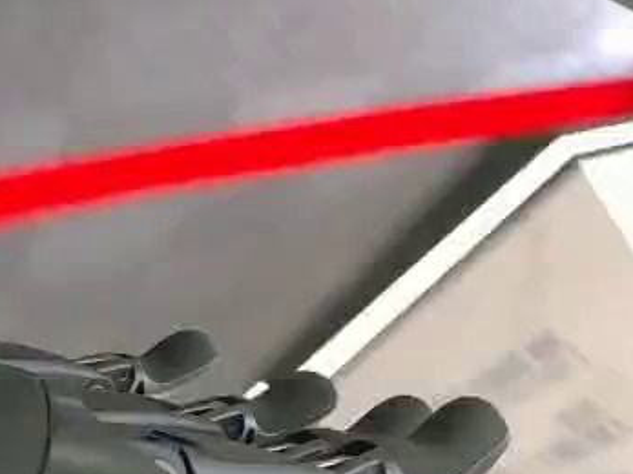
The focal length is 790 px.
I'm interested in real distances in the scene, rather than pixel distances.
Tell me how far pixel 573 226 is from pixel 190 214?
1.443 m

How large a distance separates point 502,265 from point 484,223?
7.42 inches

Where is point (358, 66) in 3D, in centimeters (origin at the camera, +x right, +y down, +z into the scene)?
(12.4, -50.9, 234.3)

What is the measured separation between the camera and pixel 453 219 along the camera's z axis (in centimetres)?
340.1

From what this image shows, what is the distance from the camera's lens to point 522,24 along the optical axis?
2529 millimetres

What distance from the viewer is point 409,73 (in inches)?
99.14

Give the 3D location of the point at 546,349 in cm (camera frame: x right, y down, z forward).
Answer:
(91.3, 44.5, 317.2)

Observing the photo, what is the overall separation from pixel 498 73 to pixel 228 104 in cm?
106.5

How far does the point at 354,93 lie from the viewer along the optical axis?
2.485 meters

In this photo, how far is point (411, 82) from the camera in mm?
2570

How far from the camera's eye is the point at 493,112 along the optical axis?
32.84 inches

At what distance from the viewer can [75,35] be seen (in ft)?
5.667

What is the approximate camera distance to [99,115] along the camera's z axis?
2037mm

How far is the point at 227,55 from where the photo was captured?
6.650 feet

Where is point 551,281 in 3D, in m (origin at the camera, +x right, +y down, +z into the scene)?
(0.920, 0.174, 3.116)

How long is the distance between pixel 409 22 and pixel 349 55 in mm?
194

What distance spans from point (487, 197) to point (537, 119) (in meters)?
2.416
